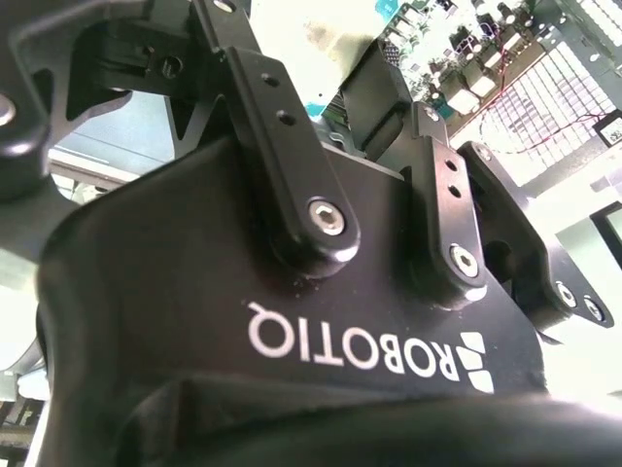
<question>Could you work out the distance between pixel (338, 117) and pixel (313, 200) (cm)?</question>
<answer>Just about 30.3 centimeters.</answer>
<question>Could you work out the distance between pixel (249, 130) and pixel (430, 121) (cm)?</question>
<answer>Just about 7.7 centimeters.</answer>
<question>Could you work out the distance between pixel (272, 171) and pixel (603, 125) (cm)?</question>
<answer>Just about 25.1 centimeters.</answer>
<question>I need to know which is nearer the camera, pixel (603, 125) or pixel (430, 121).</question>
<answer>Pixel (430, 121) is nearer.</answer>
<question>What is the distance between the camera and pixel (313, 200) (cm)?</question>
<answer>Close to 7.6 centimeters.</answer>
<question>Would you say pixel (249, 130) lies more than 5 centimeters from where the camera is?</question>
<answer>Yes.</answer>
